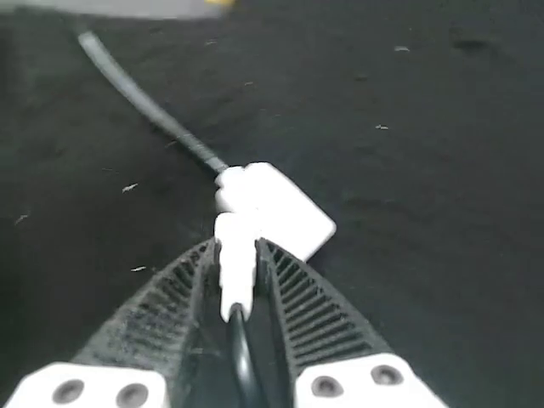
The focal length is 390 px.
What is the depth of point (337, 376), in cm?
7.5
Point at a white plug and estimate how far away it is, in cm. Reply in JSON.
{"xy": [256, 190], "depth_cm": 17.8}
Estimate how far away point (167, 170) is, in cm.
19.4
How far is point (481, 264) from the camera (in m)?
0.20
